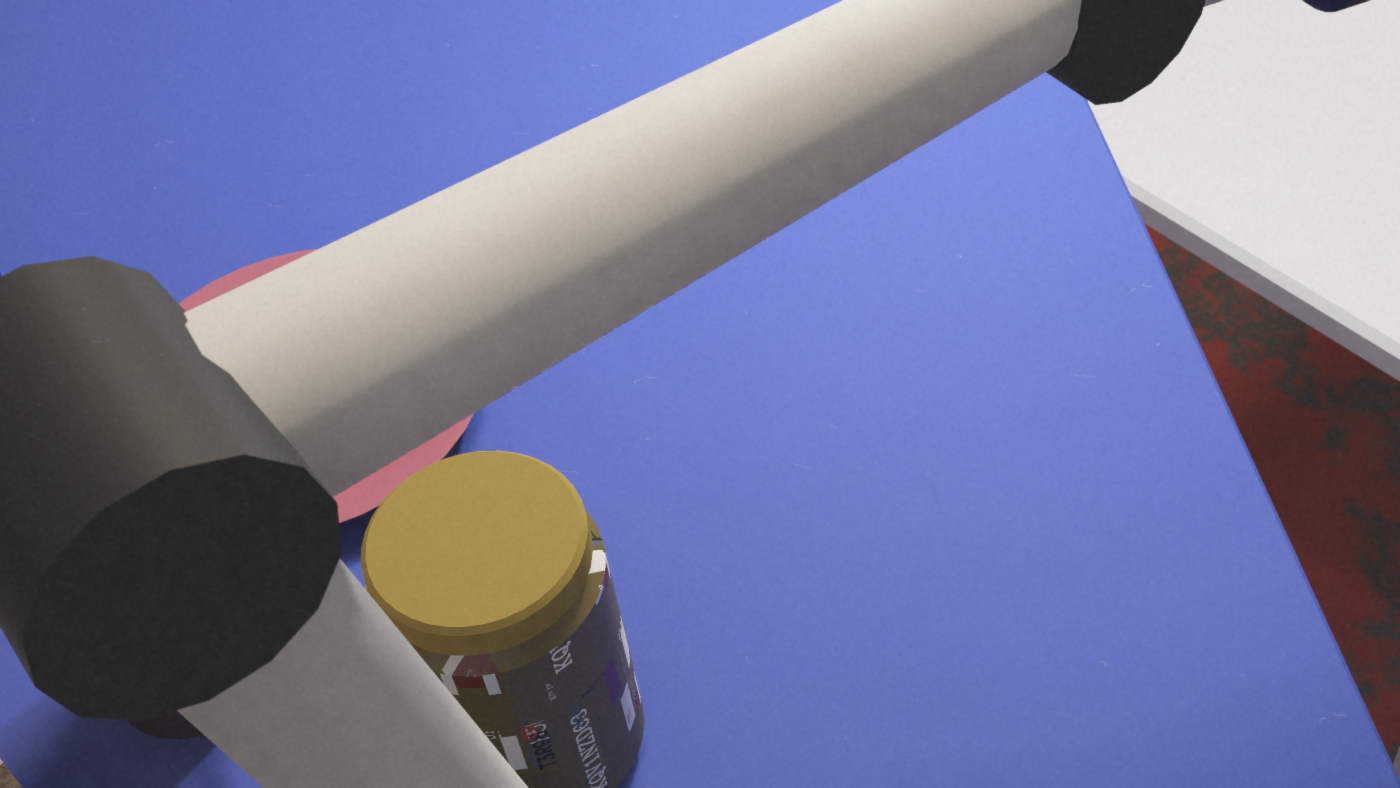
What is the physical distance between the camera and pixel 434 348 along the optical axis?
1.081ft

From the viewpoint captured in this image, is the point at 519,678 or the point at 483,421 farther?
the point at 483,421

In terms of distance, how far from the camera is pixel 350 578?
0.349m

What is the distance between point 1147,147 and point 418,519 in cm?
85.3

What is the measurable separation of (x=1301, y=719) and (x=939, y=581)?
14.1cm

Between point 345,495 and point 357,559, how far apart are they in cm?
2.7

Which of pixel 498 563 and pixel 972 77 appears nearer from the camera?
pixel 972 77

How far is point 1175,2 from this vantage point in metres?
0.513

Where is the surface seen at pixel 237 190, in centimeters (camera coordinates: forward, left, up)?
(90.9, 22.8, 10.0)

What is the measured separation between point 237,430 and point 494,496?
1.042 ft

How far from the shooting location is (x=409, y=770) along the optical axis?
37.1 centimetres

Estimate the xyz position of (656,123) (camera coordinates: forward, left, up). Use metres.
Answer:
(0.384, 0.009, 0.056)

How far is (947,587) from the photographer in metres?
0.711

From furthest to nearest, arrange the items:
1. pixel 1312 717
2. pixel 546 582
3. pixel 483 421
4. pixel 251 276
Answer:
pixel 251 276 → pixel 483 421 → pixel 1312 717 → pixel 546 582

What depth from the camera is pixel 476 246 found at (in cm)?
34.2

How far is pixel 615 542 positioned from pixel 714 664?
0.237 feet

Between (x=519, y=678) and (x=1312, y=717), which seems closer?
(x=519, y=678)

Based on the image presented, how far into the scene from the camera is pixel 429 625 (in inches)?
22.48

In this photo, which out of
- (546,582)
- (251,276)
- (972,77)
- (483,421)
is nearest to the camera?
(972,77)

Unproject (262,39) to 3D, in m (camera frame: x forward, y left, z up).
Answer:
(0.989, 0.235, 0.190)

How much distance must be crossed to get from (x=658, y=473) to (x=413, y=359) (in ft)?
1.444

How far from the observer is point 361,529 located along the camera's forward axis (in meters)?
0.760

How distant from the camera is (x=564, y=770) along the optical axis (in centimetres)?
63.3
